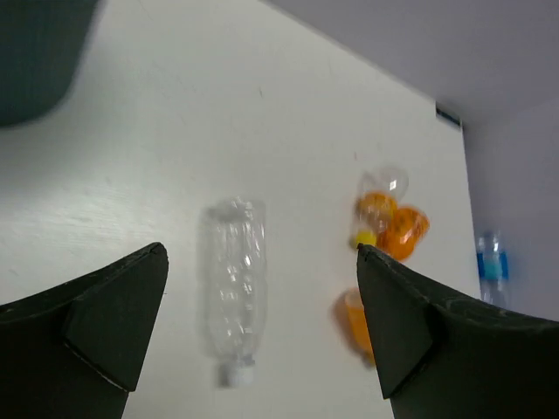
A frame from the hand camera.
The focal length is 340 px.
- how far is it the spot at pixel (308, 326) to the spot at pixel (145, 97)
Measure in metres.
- 0.371 m
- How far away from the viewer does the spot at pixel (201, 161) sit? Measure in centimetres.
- 43.9 cm
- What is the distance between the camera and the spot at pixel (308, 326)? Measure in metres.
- 0.483 m
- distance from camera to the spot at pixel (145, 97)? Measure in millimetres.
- 414 mm
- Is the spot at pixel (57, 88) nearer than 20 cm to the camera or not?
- No
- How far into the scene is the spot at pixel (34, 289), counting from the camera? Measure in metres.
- 0.319 m
